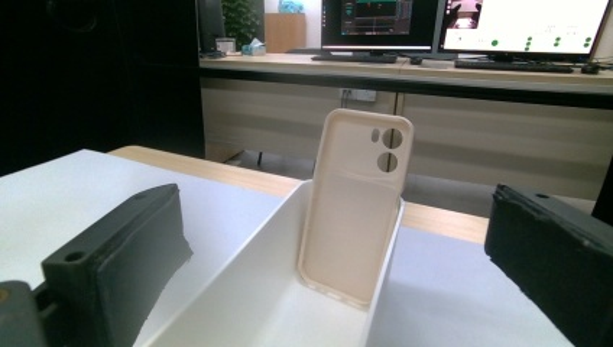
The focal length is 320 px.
(1) What is the depth value of the spot at pixel (x=285, y=285)?
Solution: 29.4 cm
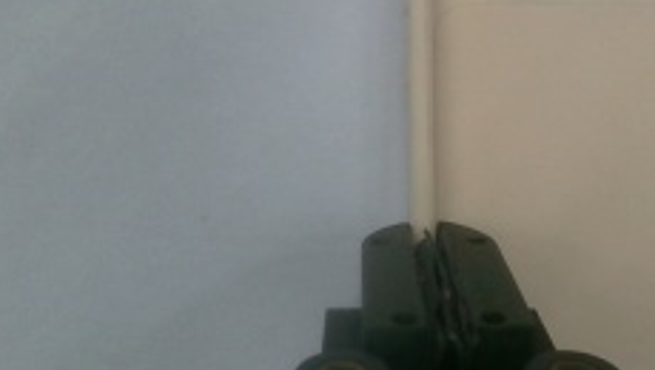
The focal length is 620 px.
(2) What is the depth value of the spot at pixel (x=155, y=266)?
Solution: 12.3 cm
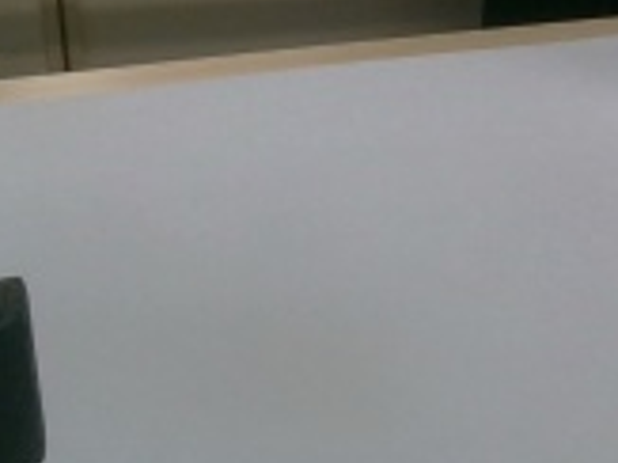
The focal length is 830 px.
(3) What is the depth value of the spot at pixel (x=145, y=180)?
Solution: 35.2 cm
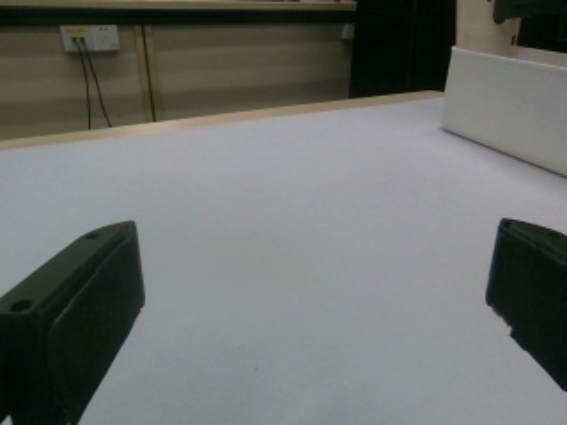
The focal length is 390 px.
(4) What is the depth value of the spot at pixel (x=165, y=197)?
Solution: 30.6 cm
